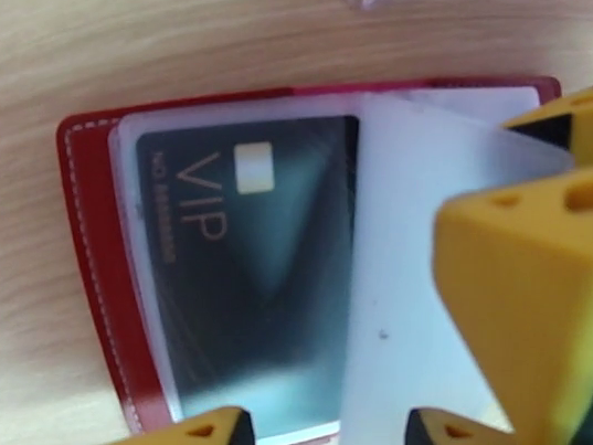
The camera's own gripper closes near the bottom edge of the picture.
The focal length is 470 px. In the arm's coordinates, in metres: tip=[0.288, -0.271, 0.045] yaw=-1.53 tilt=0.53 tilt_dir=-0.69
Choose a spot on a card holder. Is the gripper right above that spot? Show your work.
Card holder: at (93, 230)
Going straight down, the gripper lands at: (291, 371)
Error right in the image ≈ -0.047 m
Error up in the image ≈ 0.040 m
Image right, in the arm's axes = (cos(yaw), sin(yaw)) = (cos(-1.53), sin(-1.53)) = (0.041, -0.999)
Image up, in the arm's axes = (-sin(yaw), cos(yaw)) = (0.999, 0.041)
Move = error right × image right + error up × image up = -0.047 × (0.041, -0.999) + 0.040 × (0.999, 0.041) = (0.038, 0.049) m
Target = tip + move = (0.288, -0.271) + (0.038, 0.049) = (0.326, -0.222) m
Distance to move = √(0.038² + 0.049²) = 0.062 m
Lined up (within 0.02 m)? 0.062 ≥ 0.02, so no
